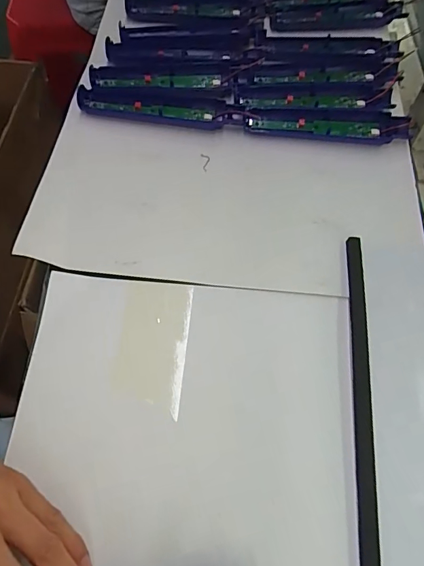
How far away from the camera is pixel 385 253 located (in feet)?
1.293

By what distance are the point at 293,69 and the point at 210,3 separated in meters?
0.159

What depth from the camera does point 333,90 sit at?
0.489m

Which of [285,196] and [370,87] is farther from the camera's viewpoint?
[370,87]

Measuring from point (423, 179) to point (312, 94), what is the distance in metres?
0.156

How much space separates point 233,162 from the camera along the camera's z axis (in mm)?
445

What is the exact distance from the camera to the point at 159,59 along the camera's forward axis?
0.495 meters

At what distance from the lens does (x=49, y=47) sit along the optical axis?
3.527 feet

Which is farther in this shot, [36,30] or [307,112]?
[36,30]

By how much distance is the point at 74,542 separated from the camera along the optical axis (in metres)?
0.272

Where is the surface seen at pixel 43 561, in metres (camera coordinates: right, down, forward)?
(-0.098, 0.161, 0.248)

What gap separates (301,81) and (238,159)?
137 mm

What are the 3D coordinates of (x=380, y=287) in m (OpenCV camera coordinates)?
(0.148, 0.004, 0.376)

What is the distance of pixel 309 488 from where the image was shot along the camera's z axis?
1.035 feet

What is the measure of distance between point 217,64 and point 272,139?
12.1 cm

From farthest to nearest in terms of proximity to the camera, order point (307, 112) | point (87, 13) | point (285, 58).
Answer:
point (87, 13) > point (285, 58) > point (307, 112)

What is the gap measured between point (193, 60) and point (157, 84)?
5.7cm

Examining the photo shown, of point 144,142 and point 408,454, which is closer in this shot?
point 408,454

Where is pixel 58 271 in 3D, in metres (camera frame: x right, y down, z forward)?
(-0.131, -0.010, 0.366)

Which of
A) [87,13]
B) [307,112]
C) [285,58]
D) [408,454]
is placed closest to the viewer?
[408,454]

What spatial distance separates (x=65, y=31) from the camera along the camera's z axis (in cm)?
104.1

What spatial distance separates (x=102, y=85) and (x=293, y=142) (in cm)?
22.4

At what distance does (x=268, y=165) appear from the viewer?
0.444m
